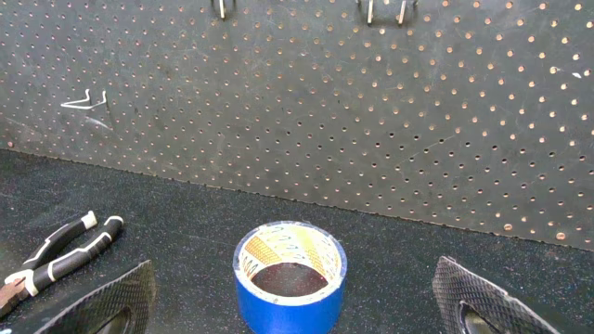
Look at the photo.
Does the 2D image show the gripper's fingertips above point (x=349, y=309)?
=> Yes.
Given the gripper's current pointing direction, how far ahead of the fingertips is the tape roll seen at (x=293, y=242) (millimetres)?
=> 141 millimetres in the pointing direction.
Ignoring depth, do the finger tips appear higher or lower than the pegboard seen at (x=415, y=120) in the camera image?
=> The finger tips are lower in the camera image.
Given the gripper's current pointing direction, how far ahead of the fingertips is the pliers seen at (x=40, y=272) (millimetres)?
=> 120 millimetres in the pointing direction.
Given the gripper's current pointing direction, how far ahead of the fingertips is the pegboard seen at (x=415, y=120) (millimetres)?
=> 234 millimetres in the pointing direction.
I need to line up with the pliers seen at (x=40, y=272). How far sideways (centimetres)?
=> 23.5 centimetres left.
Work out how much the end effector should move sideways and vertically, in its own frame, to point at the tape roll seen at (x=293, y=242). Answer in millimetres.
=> Go 5 millimetres left and 117 millimetres down.
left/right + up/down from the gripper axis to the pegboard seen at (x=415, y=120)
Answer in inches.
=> The gripper should go 4.8 inches right and 1.2 inches down.
